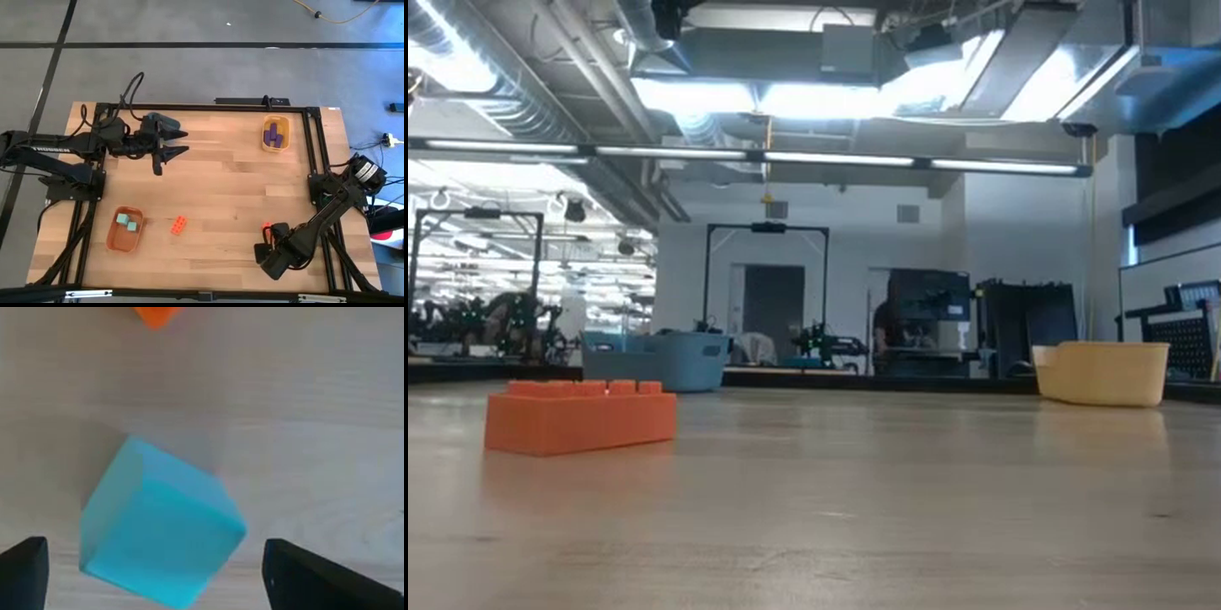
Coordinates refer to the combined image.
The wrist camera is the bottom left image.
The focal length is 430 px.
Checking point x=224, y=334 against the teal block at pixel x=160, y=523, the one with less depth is the teal block at pixel x=160, y=523.
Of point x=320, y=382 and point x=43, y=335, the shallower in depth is point x=43, y=335.
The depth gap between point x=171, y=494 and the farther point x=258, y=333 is 2.6 cm.
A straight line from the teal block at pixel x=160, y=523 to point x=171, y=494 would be 0.7 cm long.
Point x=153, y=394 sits 12.0 cm from the camera.
